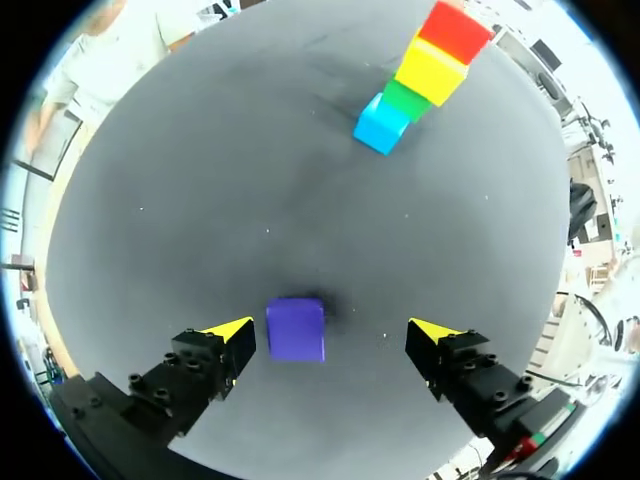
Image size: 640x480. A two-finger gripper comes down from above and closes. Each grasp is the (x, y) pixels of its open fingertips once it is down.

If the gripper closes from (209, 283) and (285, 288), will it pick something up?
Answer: No

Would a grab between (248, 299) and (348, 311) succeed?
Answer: Yes

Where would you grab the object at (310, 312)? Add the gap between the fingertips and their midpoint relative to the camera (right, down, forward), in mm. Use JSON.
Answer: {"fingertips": [[256, 322], [339, 324]], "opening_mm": 52, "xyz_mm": [-20, 50, 124]}

